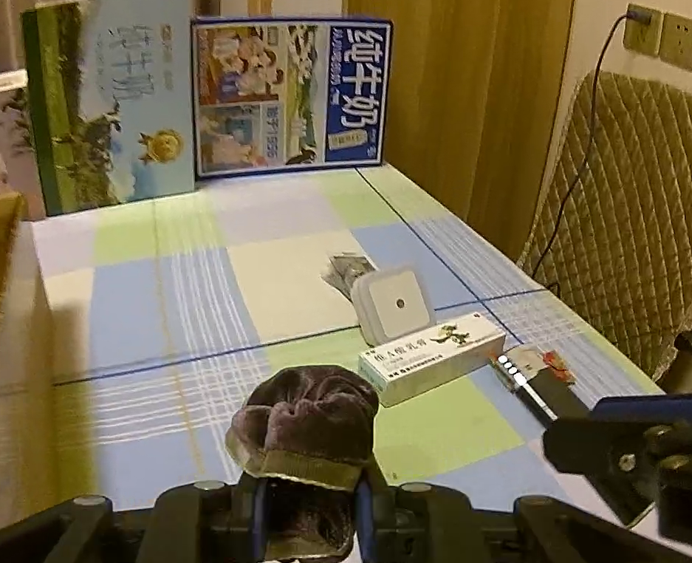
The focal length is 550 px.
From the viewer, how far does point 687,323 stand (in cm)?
77.8

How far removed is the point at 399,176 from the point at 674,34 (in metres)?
0.578

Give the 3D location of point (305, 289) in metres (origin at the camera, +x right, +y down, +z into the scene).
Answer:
(-0.040, 0.008, 0.538)

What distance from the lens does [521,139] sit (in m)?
1.086

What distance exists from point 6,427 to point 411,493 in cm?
20.3

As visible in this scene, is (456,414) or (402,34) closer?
(456,414)

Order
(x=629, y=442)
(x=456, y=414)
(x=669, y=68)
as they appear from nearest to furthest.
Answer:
(x=629, y=442) → (x=456, y=414) → (x=669, y=68)

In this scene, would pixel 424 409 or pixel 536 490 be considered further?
pixel 424 409

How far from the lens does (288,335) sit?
474 millimetres

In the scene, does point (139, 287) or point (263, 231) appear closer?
point (139, 287)

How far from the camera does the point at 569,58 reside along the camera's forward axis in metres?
1.018

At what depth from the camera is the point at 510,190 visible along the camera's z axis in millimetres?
1141

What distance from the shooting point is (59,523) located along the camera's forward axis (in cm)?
8.0

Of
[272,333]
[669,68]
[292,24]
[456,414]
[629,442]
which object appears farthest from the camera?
[669,68]

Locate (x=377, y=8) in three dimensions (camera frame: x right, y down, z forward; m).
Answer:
(0.055, -0.440, 0.811)

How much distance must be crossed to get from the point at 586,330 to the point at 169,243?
0.456 metres

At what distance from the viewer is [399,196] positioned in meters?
0.747

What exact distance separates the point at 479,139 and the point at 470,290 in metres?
0.570

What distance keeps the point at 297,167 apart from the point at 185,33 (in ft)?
0.861

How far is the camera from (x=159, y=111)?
640 mm

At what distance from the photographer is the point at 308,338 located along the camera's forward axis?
47.4 centimetres

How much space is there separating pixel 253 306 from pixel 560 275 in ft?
2.453

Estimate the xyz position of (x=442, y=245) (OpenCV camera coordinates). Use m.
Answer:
(0.111, -0.042, 0.635)
